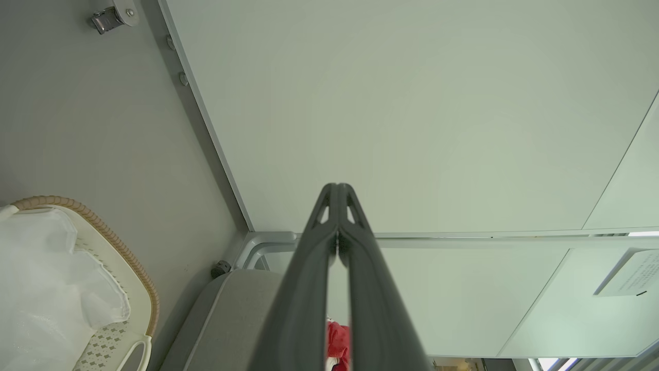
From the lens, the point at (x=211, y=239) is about 823 millimetres away.
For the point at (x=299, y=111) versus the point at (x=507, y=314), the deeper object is the point at (x=507, y=314).
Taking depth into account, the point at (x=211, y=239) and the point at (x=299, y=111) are 516 millimetres apart.
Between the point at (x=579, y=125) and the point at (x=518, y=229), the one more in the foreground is the point at (x=579, y=125).
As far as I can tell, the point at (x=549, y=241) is 809 millimetres from the camera.
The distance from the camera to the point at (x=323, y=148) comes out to 722 millimetres.
